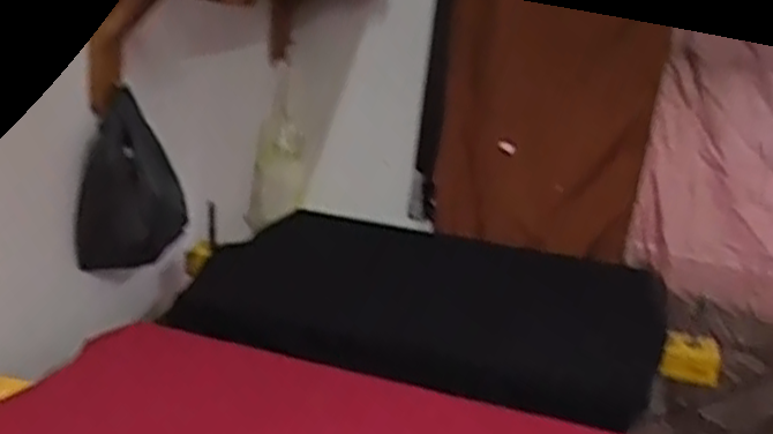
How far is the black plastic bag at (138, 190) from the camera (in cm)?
111.6
